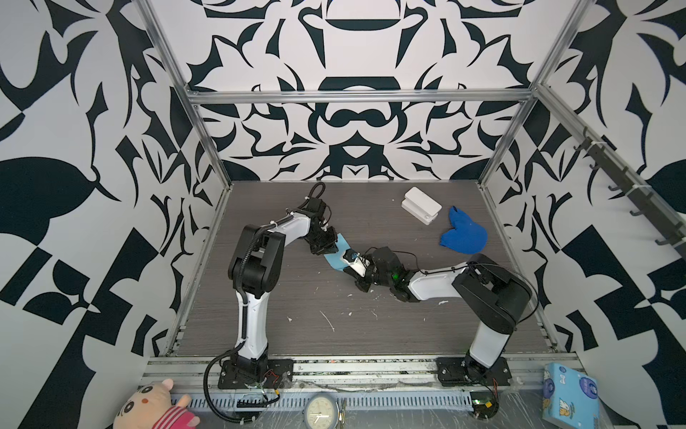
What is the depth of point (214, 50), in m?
0.855
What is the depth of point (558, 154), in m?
0.852
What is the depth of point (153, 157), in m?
0.811
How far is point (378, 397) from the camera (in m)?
0.723
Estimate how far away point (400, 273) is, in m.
0.752
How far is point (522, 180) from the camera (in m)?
1.028
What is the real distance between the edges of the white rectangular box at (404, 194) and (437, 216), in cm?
15.8
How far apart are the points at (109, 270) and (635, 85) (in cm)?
131.7
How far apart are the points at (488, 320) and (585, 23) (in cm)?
88.1
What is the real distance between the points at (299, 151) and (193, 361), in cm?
83.1
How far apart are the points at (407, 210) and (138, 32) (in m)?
1.055
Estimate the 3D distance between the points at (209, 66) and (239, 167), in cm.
44.2
